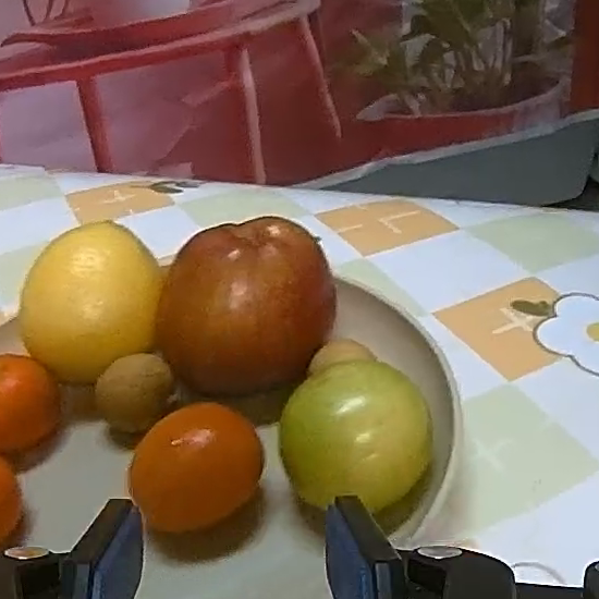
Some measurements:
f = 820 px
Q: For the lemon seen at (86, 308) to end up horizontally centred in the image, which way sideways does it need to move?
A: Right
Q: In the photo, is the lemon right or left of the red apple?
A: Left
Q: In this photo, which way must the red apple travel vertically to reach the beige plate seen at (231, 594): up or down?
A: Down
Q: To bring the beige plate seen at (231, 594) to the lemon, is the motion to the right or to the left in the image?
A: Left
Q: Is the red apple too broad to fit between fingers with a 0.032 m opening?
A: Yes
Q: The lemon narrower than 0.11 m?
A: Yes
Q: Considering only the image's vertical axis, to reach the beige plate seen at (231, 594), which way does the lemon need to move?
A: Down
